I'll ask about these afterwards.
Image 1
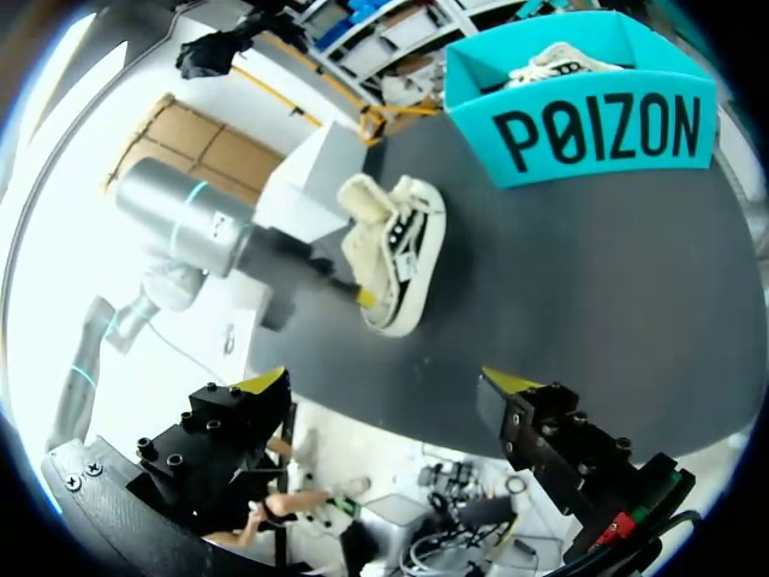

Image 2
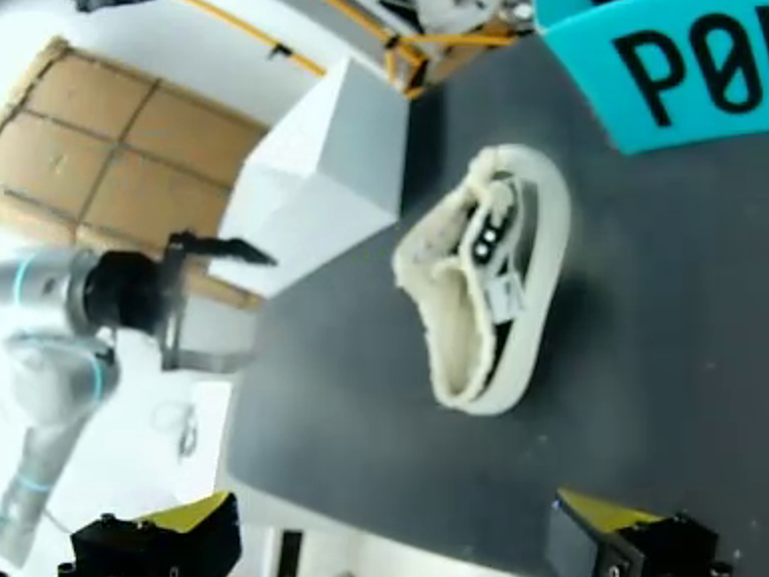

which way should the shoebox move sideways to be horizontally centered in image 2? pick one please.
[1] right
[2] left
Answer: 2
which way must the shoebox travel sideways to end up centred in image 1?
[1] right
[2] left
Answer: 2
